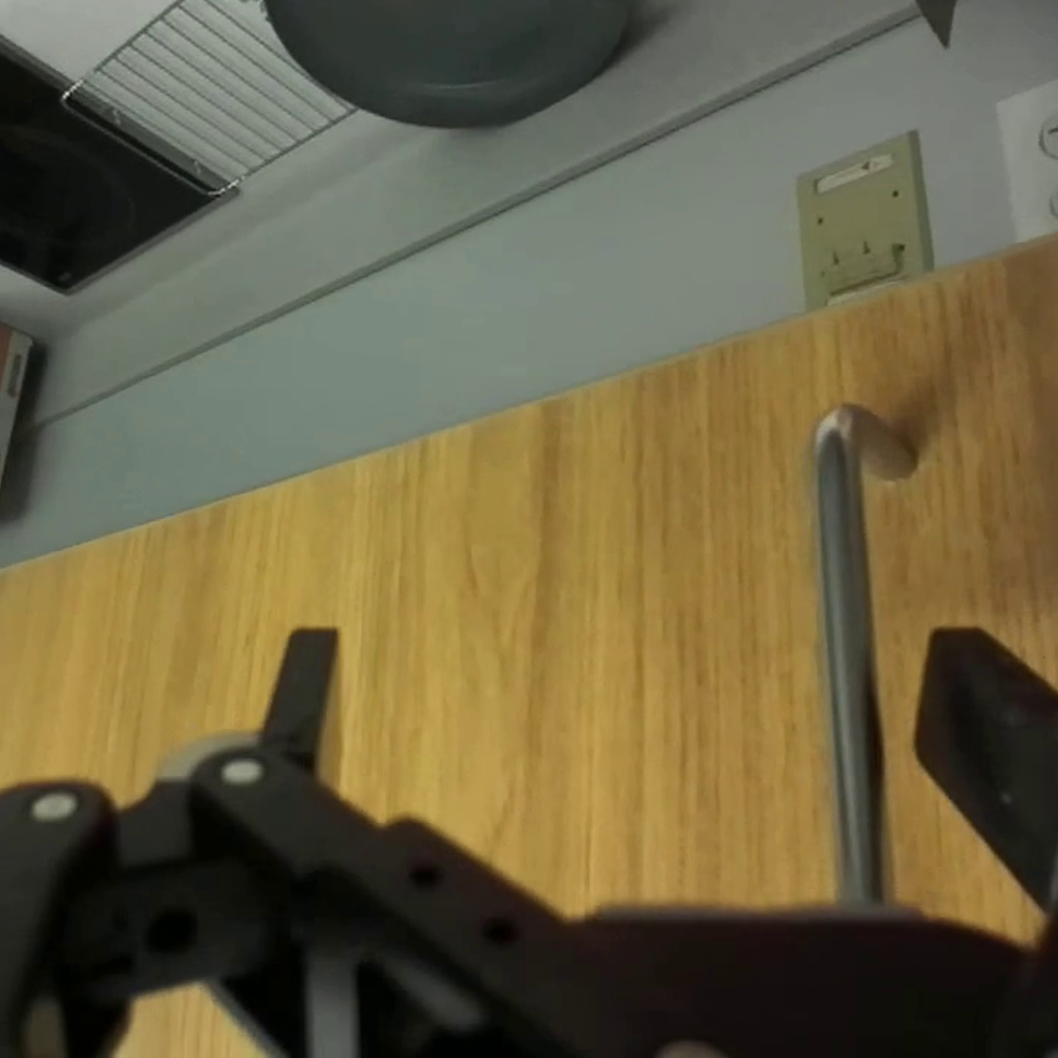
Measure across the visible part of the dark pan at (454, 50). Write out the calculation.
Actual size ≈ 22.7 cm
Edges: (299, 64), (610, 64)
Apparent size = 610 − 299 = 311 px
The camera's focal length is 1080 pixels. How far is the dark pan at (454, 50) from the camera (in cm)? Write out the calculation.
Depth = focal length × actual size / apparent size = 1080 × 22.7 / 311 = 78.8 cm
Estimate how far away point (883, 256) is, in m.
0.597
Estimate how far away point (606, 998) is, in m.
0.076
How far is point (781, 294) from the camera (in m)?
0.637
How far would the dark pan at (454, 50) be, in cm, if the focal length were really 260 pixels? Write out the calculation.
Depth = focal length × actual size / apparent size = 260 × 22.7 / 311 = 19.0 cm
